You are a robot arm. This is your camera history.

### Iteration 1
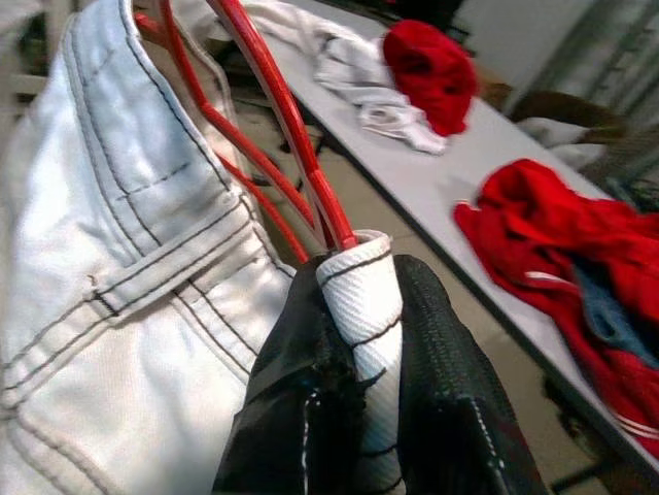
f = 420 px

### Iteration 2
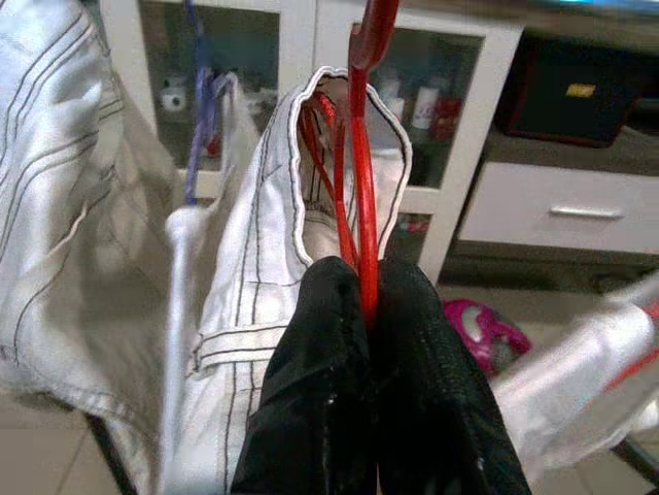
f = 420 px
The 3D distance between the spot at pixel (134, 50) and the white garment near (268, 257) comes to 31.1 inches.
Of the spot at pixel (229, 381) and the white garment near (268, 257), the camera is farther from the white garment near (268, 257).
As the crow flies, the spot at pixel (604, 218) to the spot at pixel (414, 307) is 41.1 inches.
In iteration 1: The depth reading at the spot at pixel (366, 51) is 27.3 inches.
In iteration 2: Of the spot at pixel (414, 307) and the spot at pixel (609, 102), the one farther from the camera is the spot at pixel (609, 102).
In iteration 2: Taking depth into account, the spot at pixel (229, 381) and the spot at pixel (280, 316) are 0.9 inches apart.
